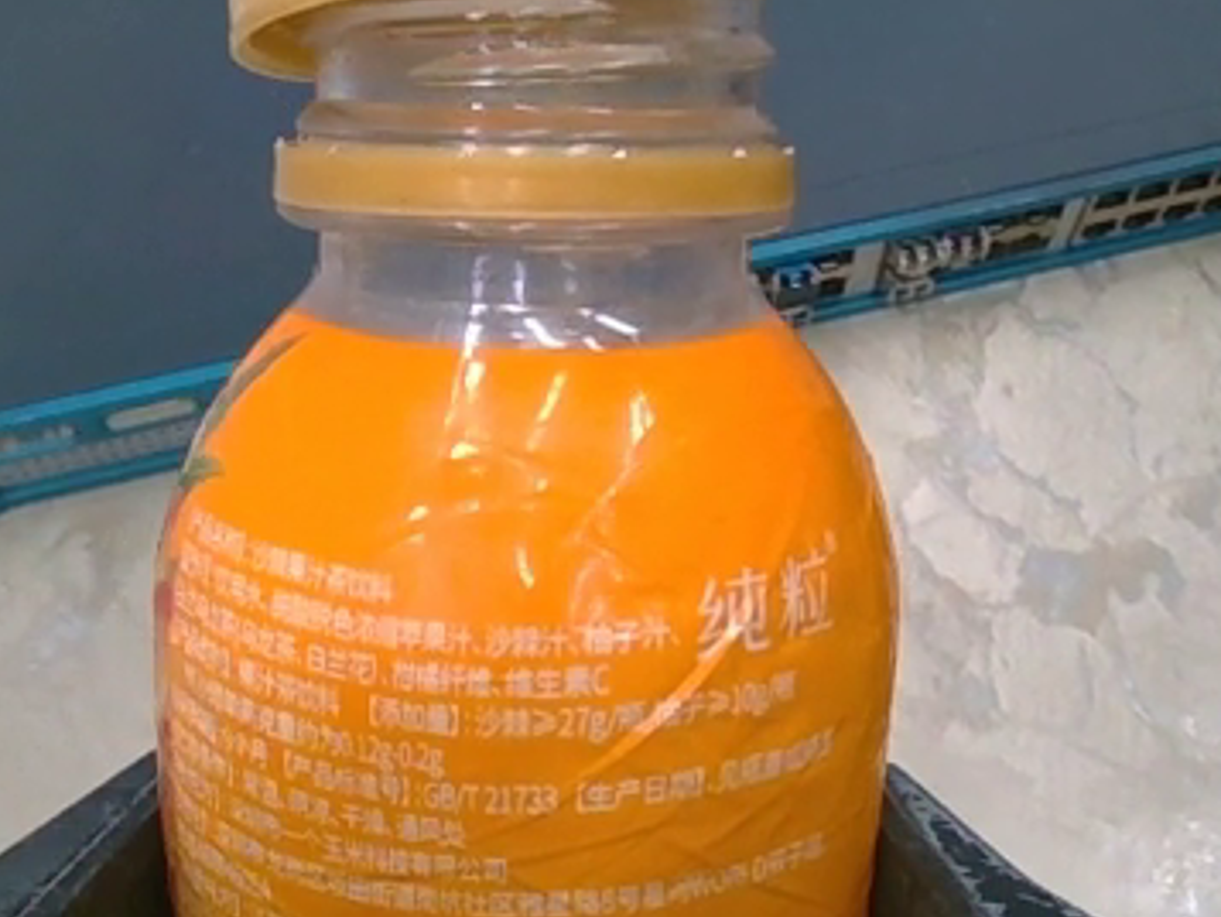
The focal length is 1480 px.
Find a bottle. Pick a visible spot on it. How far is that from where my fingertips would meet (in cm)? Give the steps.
Where the fingertips would meet: at (533, 792), depth ~ 14.8 cm
Bottle: at (531, 610), depth ~ 9.8 cm
Ahead = object depth - fingertip depth = 9.8 - 14.8 = -5.0 cm
Right of the fingertips ~ 0.2 cm
Down from the fingertips ~ -2.0 cm
Distance = sqrt(ahead**2 + right**2 + down**2) = sqrt((-5.0)**2 + 0.2**2 + (-2.0)**2) = 5.4 cm
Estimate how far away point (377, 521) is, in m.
0.10
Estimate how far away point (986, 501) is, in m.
0.43
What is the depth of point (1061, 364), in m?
0.46
